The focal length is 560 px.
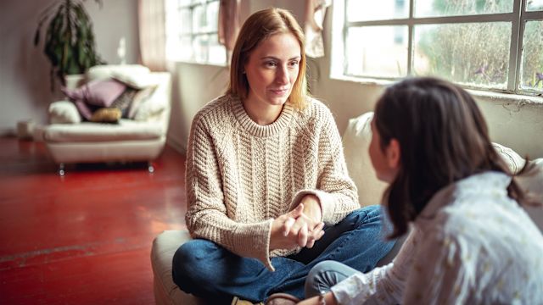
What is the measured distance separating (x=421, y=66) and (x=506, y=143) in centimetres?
69

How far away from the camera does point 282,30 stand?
1.73 meters

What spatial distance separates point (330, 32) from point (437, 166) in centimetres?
199

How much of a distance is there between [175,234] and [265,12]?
2.92 ft

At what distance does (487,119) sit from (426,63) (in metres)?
0.55

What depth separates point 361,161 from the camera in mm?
2141

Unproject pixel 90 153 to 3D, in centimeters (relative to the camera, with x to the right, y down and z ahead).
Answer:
(-154, 1, 473)

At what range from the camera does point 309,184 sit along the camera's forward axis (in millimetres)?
1831

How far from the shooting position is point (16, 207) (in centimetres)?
368

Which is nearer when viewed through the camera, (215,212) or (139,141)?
(215,212)

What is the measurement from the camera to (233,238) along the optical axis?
5.15ft

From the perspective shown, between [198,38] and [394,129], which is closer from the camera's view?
[394,129]

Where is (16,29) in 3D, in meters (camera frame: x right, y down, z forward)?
(-3.02, -1.46, 6.61)

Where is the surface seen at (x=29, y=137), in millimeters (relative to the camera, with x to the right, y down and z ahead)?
(-2772, -170, 6379)

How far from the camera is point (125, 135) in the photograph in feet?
15.6

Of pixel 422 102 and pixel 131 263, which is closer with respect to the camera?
pixel 422 102

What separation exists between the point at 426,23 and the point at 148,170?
3.06m

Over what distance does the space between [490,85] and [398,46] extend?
2.01 feet

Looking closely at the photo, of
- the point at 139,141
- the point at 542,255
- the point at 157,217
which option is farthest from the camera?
the point at 139,141

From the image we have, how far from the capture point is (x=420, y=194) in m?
0.98

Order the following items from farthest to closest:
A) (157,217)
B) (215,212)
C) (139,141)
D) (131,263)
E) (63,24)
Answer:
(63,24) → (139,141) → (157,217) → (131,263) → (215,212)

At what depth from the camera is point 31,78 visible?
677 cm

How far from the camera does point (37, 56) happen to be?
674cm
